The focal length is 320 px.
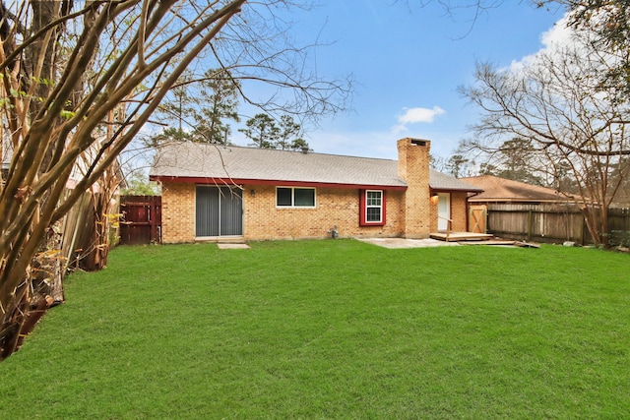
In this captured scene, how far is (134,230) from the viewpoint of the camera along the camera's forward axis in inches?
406

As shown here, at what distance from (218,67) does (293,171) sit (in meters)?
8.95

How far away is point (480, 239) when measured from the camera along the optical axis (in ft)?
43.6

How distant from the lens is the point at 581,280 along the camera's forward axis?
6363 millimetres

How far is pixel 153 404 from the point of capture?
253 centimetres

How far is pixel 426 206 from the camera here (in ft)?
44.5

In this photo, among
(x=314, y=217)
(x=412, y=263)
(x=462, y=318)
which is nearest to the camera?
(x=462, y=318)

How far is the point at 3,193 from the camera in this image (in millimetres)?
1722

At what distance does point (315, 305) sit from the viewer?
15.8ft

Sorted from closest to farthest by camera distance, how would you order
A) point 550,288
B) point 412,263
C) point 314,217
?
point 550,288, point 412,263, point 314,217

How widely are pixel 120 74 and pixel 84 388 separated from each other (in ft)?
8.78

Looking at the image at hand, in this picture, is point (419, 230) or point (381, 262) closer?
point (381, 262)

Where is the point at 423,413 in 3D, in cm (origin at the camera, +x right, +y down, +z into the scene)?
(85, 159, 248)

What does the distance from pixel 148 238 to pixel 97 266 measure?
13.0 ft

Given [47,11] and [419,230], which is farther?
[419,230]

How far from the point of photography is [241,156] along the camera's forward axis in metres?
13.3

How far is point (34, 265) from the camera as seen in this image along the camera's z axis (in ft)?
12.1

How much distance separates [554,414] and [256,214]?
9959 millimetres

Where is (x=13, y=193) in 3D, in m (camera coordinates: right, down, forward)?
(-1.63, -0.09, 1.71)

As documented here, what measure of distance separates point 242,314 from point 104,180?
460 centimetres

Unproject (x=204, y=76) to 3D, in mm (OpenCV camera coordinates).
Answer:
(-1413, -1708, 4043)

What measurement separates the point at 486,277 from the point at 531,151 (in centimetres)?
955
